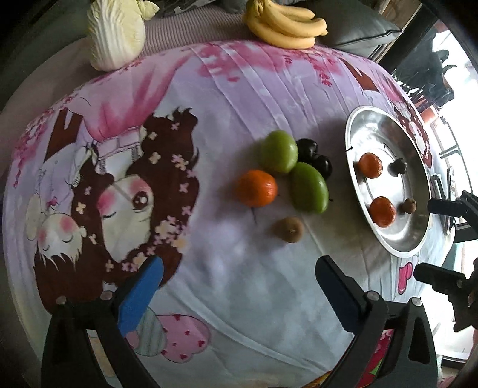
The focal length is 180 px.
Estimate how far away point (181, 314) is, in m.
0.153
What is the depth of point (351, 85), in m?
0.258
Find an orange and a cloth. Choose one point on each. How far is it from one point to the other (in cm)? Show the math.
Orange: at (256, 189), depth: about 16.3 cm
Cloth: at (125, 173), depth: about 17.4 cm
Difference in the image plane: about 14.3 cm
Depth difference = 17.4 - 16.3 = 1.1 cm
Straight-line distance = sqrt(difference in the image plane^2 + depth difference^2) = sqrt(14.3^2 + 1.1^2) = 14.3 cm
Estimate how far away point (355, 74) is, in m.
0.275
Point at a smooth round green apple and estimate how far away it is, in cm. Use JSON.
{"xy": [279, 152], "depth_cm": 17.0}
